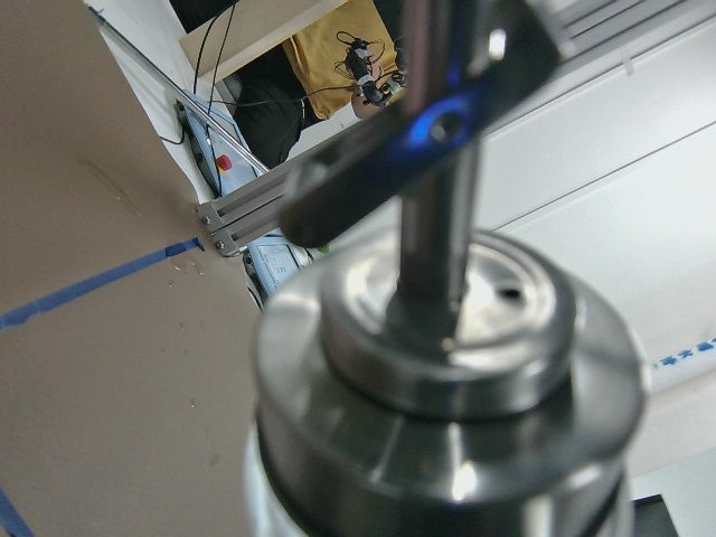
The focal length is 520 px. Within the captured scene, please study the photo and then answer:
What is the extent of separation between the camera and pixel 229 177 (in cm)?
98.3

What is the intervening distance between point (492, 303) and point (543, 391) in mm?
21

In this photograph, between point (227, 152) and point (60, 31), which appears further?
point (227, 152)

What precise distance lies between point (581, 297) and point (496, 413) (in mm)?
43

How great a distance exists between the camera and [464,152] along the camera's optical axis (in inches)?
3.81

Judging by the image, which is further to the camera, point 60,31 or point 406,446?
point 60,31

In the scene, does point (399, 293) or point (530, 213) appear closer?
point (399, 293)

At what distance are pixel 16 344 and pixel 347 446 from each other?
294mm

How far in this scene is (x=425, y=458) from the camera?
9.9cm

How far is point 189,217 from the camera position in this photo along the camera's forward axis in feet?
1.94

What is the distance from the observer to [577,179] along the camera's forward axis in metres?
2.39

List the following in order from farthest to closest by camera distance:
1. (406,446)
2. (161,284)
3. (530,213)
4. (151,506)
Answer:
(530,213)
(161,284)
(151,506)
(406,446)

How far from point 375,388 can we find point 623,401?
0.174 feet

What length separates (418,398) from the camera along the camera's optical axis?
0.10 meters

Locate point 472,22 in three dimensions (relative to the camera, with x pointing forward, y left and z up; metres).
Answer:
(0.087, -0.019, 0.041)

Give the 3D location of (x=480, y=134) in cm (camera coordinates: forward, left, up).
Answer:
(9.5, -2.2, 2.4)

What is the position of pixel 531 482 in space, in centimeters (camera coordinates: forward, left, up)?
(9.7, -3.2, -4.1)

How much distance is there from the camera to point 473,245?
0.13 m

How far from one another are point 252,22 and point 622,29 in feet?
2.91

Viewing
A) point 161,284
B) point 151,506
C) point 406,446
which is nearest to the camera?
point 406,446

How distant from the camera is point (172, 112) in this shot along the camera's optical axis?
0.94 meters

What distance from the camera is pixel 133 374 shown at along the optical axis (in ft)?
1.29
